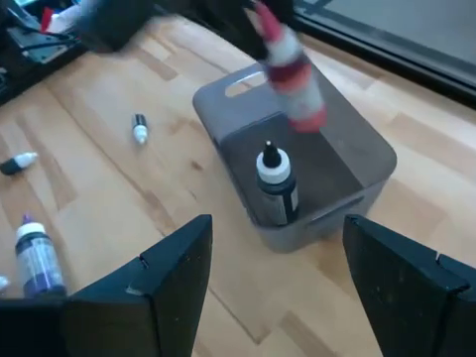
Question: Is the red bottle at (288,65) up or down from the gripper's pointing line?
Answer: Up.

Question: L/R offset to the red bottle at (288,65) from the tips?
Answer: Right by 1.3 cm.

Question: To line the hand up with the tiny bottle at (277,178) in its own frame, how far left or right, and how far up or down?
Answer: Right by 0.7 cm / down by 4.0 cm.

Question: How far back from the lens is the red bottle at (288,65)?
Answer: 23.3 cm.

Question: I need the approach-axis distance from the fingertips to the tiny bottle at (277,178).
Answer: 15.3 cm.

